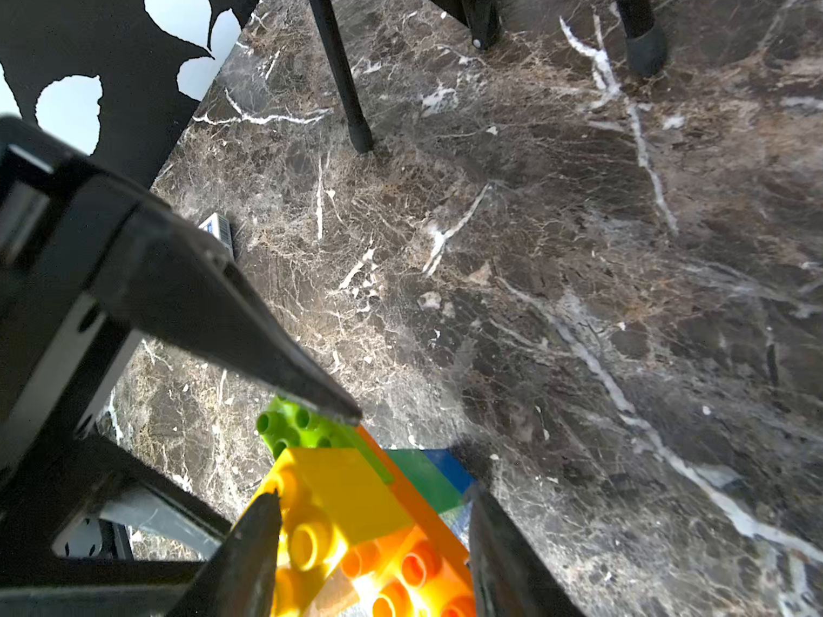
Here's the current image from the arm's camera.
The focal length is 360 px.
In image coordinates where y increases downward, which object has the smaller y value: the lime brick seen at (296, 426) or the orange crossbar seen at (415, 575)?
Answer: the lime brick
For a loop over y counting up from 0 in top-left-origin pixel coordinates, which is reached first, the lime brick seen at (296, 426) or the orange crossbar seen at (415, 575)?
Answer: the lime brick
